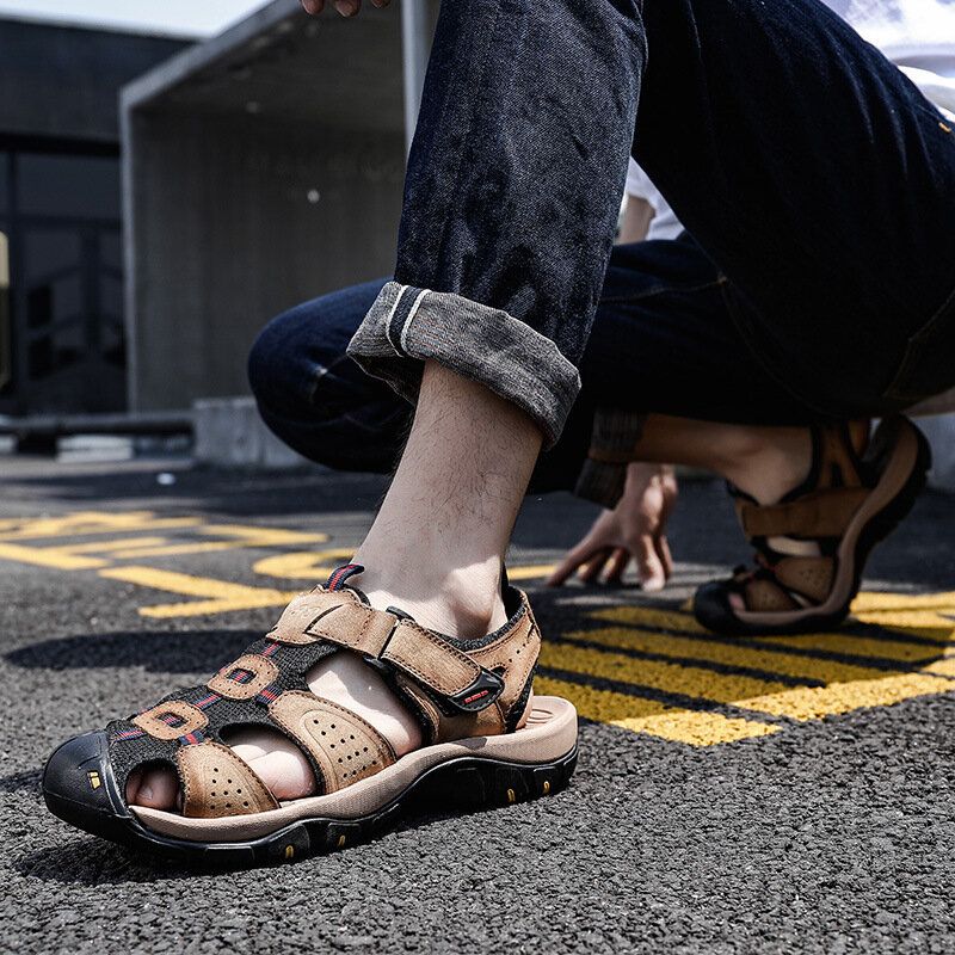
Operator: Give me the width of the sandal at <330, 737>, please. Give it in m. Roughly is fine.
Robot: That'd be about 0.13 metres.
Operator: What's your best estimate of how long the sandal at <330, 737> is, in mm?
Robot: Roughly 265 millimetres.
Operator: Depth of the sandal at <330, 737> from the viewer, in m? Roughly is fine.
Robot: It's 0.96 metres away.
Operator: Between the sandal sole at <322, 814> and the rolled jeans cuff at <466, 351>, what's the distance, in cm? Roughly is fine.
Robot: That's roughly 24 centimetres.
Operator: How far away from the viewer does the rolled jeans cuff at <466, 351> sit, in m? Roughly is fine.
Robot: I'd say 0.97 metres.
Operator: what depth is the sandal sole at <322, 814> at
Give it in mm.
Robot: About 952 millimetres from the camera.
